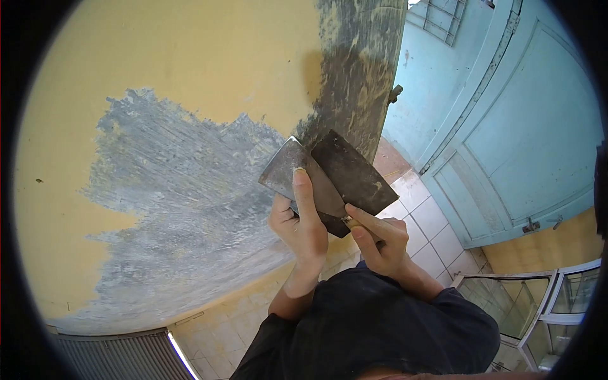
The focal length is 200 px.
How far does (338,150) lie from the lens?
0.795ft

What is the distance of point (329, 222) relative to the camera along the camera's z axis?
0.28m

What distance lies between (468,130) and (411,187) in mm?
805

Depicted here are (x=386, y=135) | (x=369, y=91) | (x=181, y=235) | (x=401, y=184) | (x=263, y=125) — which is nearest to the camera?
(x=263, y=125)

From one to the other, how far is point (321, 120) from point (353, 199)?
0.368 feet

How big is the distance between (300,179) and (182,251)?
10.33 inches

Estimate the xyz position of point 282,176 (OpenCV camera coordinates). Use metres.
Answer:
(-0.036, -0.018, 0.238)

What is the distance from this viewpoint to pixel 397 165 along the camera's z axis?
6.313 ft

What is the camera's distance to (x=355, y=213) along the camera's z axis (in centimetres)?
24.8

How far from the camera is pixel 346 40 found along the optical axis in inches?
5.51

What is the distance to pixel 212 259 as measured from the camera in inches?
16.02

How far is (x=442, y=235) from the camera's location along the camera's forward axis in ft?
4.47

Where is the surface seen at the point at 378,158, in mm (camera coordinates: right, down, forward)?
(674, -323, 1893)

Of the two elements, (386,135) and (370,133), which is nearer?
(370,133)

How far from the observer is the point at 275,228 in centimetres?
24.6

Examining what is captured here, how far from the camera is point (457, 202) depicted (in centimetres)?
118.1

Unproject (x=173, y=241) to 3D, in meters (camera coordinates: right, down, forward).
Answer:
(-0.221, 0.082, 0.247)

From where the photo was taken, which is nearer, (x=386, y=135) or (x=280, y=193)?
(x=280, y=193)

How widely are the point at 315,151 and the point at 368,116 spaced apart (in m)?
0.11

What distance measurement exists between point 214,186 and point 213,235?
14.2cm

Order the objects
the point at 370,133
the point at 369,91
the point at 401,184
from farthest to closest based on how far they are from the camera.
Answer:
the point at 401,184, the point at 370,133, the point at 369,91

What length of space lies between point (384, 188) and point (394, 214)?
1.35 metres
